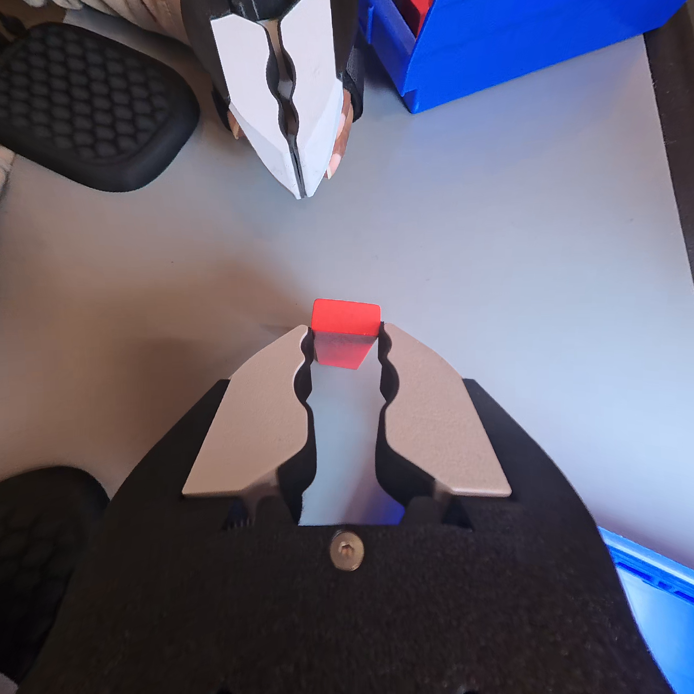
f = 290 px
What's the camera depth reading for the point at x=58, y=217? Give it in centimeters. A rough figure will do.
Approx. 24cm
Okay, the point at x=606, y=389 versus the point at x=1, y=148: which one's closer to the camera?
The point at x=606, y=389
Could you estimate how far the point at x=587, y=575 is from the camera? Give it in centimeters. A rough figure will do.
Approx. 5cm
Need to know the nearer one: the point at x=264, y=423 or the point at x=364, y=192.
The point at x=264, y=423
